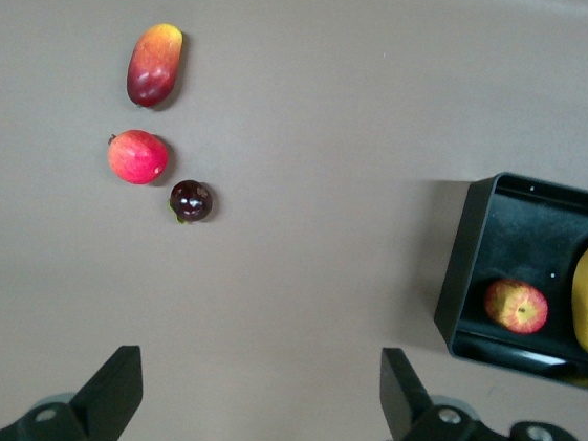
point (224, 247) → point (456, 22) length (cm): 47.0
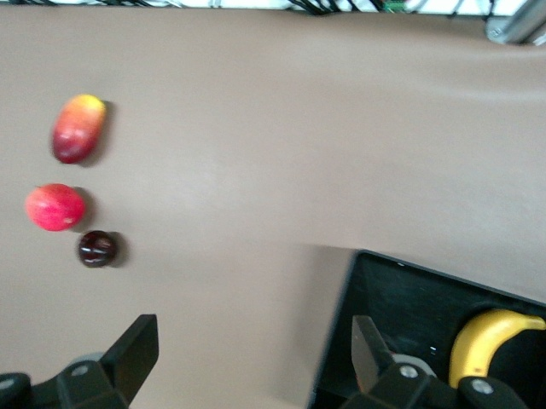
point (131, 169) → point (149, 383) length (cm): 35.9
